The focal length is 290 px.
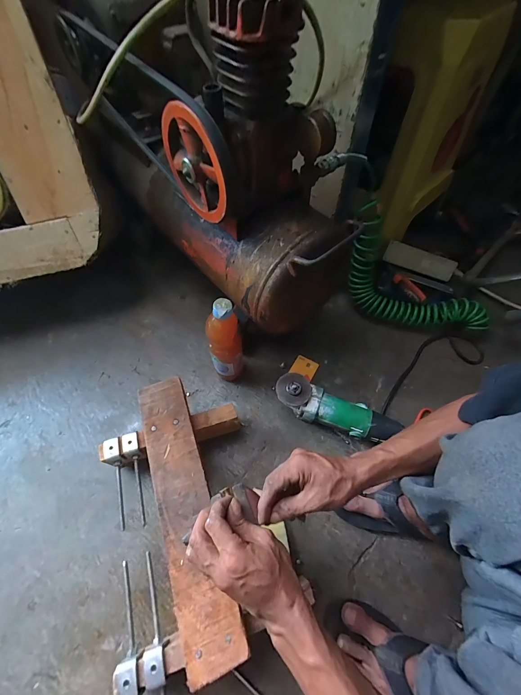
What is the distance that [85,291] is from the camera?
0.781 meters

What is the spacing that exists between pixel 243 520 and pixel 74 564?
1.191ft

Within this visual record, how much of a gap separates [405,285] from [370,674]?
2.414 feet

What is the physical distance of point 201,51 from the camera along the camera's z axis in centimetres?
40.4

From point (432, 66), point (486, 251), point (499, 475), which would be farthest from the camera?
point (486, 251)

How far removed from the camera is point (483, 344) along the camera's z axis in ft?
2.409

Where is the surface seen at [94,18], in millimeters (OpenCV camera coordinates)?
(-263, -521, 465)

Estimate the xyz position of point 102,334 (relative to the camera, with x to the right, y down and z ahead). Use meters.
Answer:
(-0.397, -0.033, 0.737)

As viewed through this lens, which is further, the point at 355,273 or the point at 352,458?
the point at 355,273

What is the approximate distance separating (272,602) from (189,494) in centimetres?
19.8

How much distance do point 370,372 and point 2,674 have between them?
2.682 ft

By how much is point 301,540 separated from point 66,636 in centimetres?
39.1

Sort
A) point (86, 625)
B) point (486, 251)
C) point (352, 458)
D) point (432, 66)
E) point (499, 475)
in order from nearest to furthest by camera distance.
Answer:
point (499, 475) < point (352, 458) < point (86, 625) < point (432, 66) < point (486, 251)

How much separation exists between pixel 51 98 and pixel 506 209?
4.114 feet

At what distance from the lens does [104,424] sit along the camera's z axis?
0.619 m

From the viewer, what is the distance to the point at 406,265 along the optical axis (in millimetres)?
792

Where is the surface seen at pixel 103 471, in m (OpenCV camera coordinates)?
(-0.305, 0.239, 0.569)

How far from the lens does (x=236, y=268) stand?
1.677ft

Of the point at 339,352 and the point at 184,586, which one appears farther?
the point at 339,352

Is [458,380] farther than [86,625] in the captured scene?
Yes

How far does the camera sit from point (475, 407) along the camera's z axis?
0.366 m

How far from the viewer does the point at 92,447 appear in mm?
591

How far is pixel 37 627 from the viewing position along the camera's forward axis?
0.457 metres
